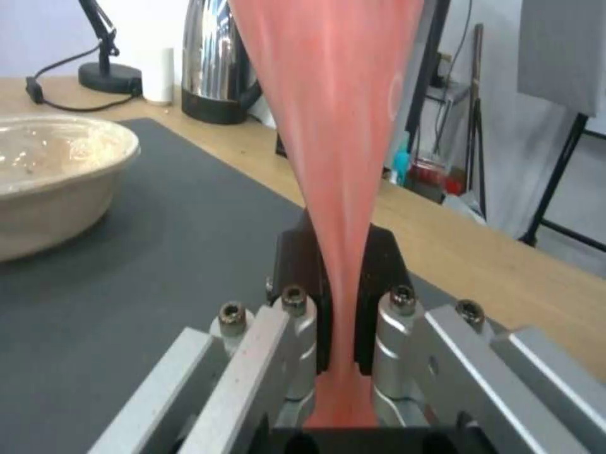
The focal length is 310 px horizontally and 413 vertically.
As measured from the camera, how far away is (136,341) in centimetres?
25.2

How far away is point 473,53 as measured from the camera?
2235 mm

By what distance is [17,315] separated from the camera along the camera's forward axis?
0.248 metres

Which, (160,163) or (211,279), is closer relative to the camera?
(211,279)

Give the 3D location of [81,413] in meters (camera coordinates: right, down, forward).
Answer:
(-0.151, 0.096, 0.205)

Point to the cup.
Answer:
(328, 95)

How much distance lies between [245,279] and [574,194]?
2.749 metres

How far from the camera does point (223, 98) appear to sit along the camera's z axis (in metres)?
0.682

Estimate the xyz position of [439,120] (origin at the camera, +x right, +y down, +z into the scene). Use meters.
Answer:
(0.700, -0.413, 1.586)

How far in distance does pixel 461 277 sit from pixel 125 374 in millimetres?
409

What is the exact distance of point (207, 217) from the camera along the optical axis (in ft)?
1.334

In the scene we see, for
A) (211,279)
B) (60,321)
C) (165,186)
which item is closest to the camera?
(60,321)

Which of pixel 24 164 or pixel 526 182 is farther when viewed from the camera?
pixel 526 182

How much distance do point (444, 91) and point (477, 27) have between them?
3.030ft

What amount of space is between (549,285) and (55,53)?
54.59 inches

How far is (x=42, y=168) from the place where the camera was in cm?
34.7

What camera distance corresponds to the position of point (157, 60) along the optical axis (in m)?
0.673

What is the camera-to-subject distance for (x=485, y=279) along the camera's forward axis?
43.7 cm
